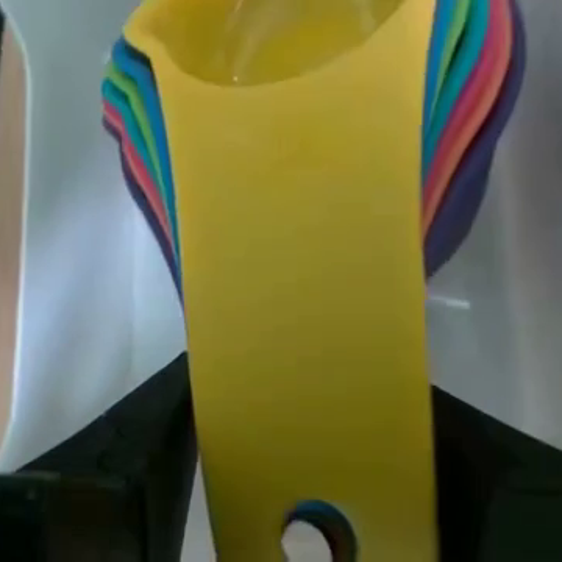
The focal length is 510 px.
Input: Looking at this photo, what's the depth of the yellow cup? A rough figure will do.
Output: 3 inches
